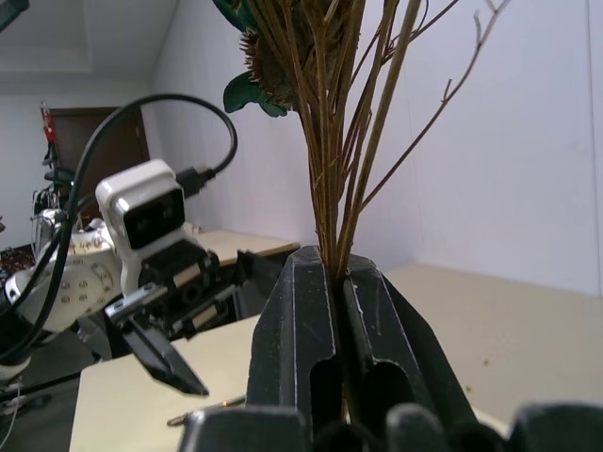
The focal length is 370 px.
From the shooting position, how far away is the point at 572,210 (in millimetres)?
613

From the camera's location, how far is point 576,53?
0.571m

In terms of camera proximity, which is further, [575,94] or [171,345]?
[575,94]

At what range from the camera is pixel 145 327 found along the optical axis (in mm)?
217

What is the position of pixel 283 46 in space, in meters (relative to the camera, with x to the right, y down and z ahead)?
(-0.003, -0.041, 0.085)

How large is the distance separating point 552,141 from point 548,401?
433 mm

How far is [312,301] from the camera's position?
68 millimetres

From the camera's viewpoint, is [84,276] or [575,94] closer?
[84,276]

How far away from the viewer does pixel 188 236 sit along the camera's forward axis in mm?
265

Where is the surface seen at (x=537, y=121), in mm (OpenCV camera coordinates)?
(411, -179, 632)

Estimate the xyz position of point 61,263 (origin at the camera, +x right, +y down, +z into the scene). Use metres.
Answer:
(-0.158, 0.025, 0.249)

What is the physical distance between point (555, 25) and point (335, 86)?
2.329 feet

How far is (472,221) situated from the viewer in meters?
0.788

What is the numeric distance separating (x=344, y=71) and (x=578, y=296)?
2.382ft

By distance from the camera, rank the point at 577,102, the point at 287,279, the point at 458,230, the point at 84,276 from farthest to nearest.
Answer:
the point at 458,230 → the point at 577,102 → the point at 84,276 → the point at 287,279

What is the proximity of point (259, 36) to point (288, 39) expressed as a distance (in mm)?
10

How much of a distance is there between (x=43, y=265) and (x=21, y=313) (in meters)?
0.056

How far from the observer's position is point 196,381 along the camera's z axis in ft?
0.629

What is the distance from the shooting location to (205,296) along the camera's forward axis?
25.4 centimetres

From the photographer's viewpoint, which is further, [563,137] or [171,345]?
[563,137]

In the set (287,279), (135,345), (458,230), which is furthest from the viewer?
(458,230)

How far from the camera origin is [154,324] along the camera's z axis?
0.741ft

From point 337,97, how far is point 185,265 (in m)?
0.186
